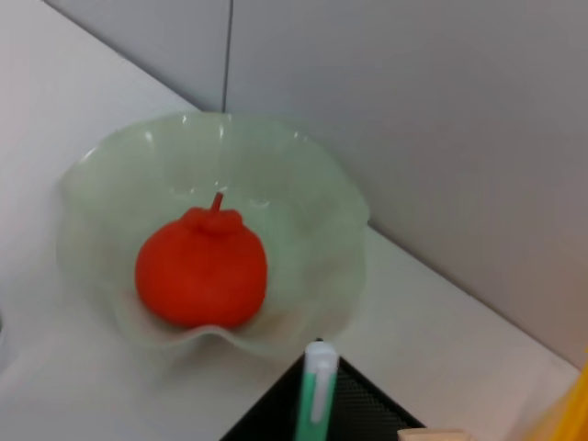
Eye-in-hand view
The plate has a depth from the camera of 0.45 m.
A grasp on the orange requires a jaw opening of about 0.08 m.
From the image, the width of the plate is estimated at 0.21 m.
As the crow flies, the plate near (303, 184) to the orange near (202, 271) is 0.13 m.
